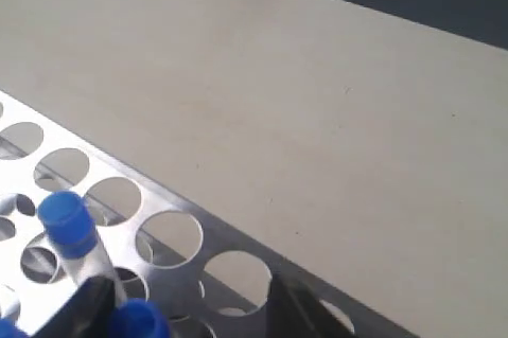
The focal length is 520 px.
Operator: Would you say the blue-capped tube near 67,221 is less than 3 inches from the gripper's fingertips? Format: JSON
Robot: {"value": true}
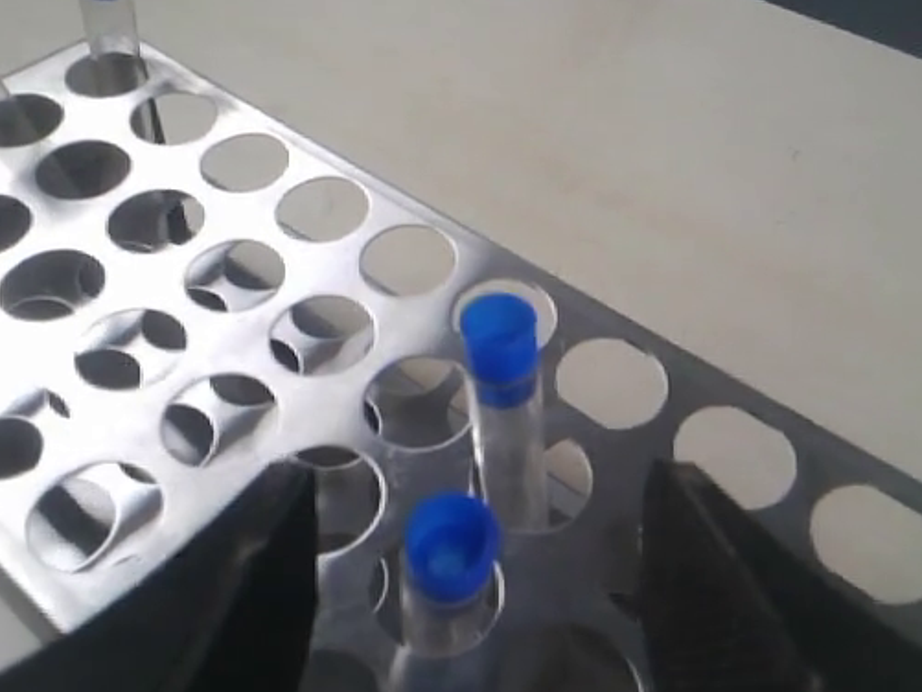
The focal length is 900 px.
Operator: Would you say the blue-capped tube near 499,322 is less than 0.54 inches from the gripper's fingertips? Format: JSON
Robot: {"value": false}
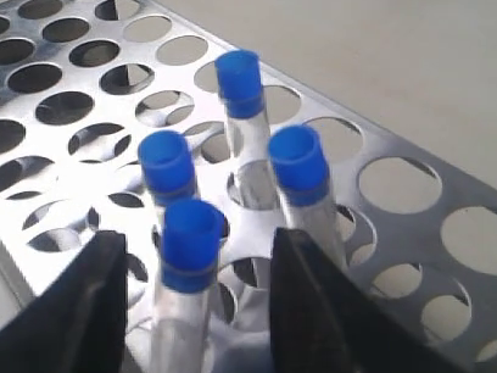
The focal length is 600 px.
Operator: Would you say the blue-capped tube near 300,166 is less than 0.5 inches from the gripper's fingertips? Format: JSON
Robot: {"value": false}
